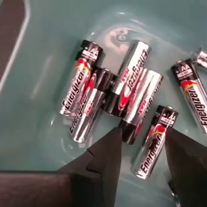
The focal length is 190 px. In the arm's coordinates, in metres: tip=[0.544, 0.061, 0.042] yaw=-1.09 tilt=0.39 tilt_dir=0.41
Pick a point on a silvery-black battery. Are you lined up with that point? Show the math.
Silvery-black battery: at (153, 142)
Going straight down, the gripper lands at: (142, 135)
Error right in the picture ~ 0.007 m
Error up in the picture ~ -0.005 m
Picture right, in the arm's axes = (cos(yaw), sin(yaw)) = (cos(-1.09), sin(-1.09)) = (0.462, -0.887)
Picture up, in the arm's axes = (-sin(yaw), cos(yaw)) = (0.887, 0.462)
Move = error right * picture right + error up * picture up = 0.007 * (0.462, -0.887) + (-0.005) * (0.887, 0.462) = (-0.001, -0.009) m
New position = tip + move = (0.544, 0.061) + (-0.001, -0.009) = (0.543, 0.052) m
Length of the move = sqrt((-0.001)**2 + (-0.009)**2) = 0.009 m
Lined up (within 0.02 m)? 0.009 < 0.02, so yes
